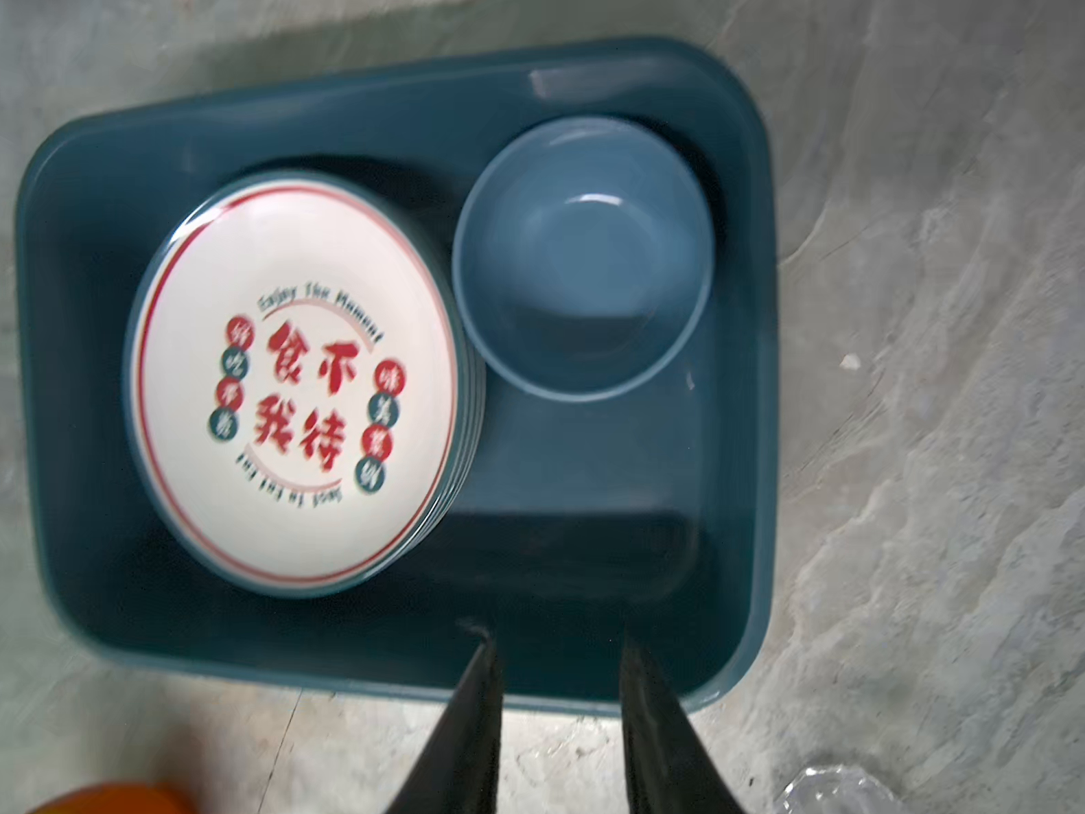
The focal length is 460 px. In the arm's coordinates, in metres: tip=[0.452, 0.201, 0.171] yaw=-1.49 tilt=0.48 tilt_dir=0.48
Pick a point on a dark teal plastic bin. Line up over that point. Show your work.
Dark teal plastic bin: pixel (607, 527)
Where the gripper would land: (613, 498)
Offset right in the image ≈ -0.003 m
Offset up in the image ≈ -0.015 m
Image right, in the arm's axes = (cos(yaw), sin(yaw)) = (cos(-1.49), sin(-1.49)) = (0.081, -0.997)
Image up, in the arm's axes = (-sin(yaw), cos(yaw)) = (0.997, 0.081)
Move = offset right × image right + offset up × image up = -0.003 × (0.081, -0.997) + (-0.015) × (0.997, 0.081) = (-0.015, 0.002) m
New position = tip + move = (0.452, 0.201) + (-0.015, 0.002) = (0.437, 0.203) m
Distance to move = √((-0.015)² + 0.002²) = 0.015 m
Lined up already (within 0.02 m)? 0.015 < 0.02, so yes
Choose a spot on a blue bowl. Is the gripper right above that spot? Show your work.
Blue bowl: pixel (585, 244)
Where the gripper would land: (613, 498)
Offset right in the image ≈ -0.014 m
Offset up in the image ≈ 0.125 m
Image right, in the arm's axes = (cos(yaw), sin(yaw)) = (cos(-1.49), sin(-1.49)) = (0.081, -0.997)
Image up, in the arm's axes = (-sin(yaw), cos(yaw)) = (0.997, 0.081)
Move = offset right × image right + offset up × image up = -0.014 × (0.081, -0.997) + 0.125 × (0.997, 0.081) = (0.123, 0.024) m
New position = tip + move = (0.452, 0.201) + (0.123, 0.024) = (0.575, 0.225) m
Distance to move = √(0.123² + 0.024²) = 0.125 m
Lined up (within 0.02 m)? 0.125 ≥ 0.02, so no
